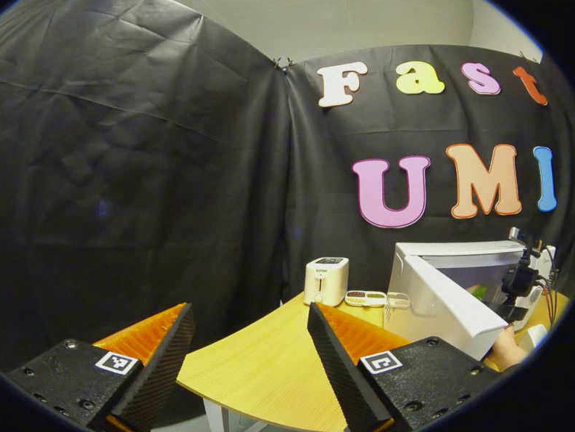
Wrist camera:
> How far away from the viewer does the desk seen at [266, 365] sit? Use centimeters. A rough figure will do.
36
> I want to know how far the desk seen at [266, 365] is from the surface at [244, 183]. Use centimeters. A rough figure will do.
61
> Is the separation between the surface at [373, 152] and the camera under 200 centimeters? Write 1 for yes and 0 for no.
1
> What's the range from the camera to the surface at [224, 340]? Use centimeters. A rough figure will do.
45
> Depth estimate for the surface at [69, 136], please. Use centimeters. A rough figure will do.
29
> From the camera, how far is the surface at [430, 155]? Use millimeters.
741
